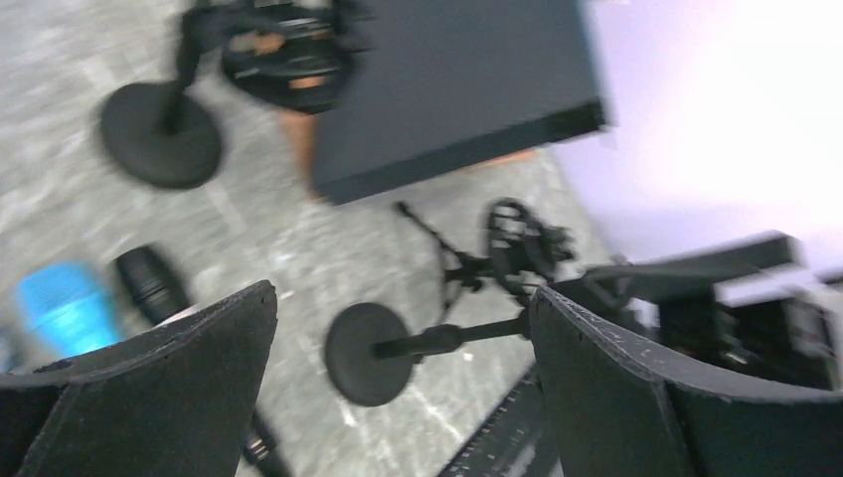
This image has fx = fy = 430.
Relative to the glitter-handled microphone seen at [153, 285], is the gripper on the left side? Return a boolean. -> False
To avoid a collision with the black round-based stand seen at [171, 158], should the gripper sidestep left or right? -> Right
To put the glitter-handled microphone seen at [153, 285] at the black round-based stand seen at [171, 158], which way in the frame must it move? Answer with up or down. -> Up
